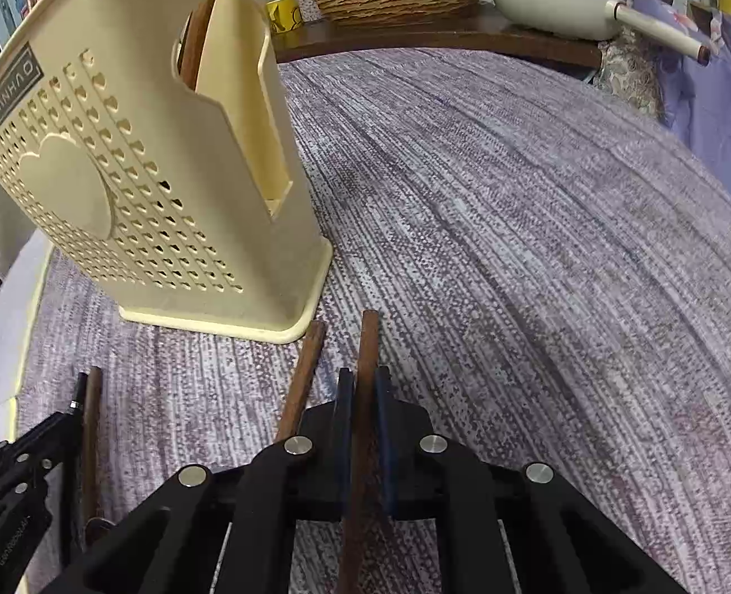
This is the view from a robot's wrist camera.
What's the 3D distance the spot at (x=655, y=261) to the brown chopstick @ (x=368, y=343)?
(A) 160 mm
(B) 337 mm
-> A
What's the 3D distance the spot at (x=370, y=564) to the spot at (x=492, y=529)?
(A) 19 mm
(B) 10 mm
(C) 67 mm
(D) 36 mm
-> C
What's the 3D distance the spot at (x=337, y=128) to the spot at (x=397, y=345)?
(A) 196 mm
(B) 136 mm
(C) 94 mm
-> A
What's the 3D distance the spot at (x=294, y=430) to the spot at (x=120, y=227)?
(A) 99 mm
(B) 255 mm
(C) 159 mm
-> A
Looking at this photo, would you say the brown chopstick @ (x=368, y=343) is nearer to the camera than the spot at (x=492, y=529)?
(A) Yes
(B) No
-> B
